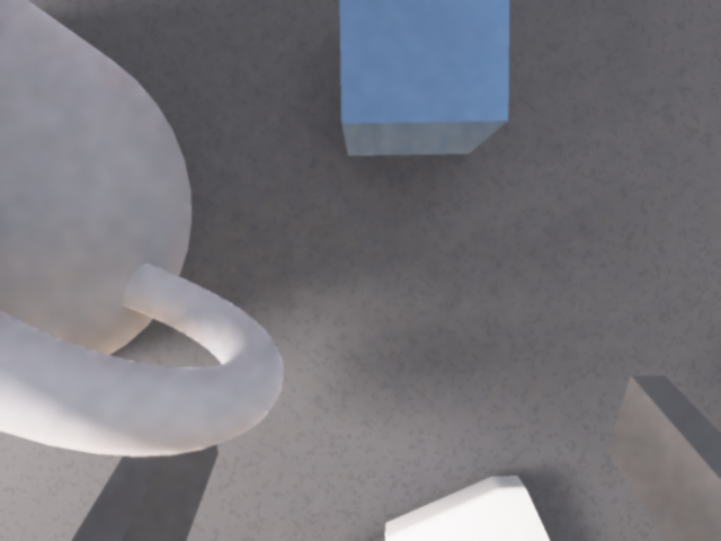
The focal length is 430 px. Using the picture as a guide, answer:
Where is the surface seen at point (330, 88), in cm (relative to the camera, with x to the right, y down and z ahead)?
(-0.7, -4.4, 10.6)

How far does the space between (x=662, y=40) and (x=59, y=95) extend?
12.7 centimetres

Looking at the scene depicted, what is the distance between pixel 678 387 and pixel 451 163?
0.08 metres

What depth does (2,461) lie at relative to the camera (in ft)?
0.37

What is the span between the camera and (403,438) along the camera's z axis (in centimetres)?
11.2

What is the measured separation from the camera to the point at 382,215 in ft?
0.35

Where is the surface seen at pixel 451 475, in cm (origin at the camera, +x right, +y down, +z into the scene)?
(2.3, 5.3, 11.2)

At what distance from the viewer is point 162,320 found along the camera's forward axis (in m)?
0.09

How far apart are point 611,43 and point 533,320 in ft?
0.23

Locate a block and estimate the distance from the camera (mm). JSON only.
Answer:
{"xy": [423, 74], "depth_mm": 76}

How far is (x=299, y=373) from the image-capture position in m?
0.11

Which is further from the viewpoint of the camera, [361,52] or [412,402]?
[412,402]

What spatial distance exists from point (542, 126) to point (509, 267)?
35mm

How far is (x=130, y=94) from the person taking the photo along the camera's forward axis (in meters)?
0.09

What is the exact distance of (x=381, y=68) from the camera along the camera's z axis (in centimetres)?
7.6

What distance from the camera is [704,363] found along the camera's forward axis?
0.359ft

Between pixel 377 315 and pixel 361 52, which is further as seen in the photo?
pixel 377 315
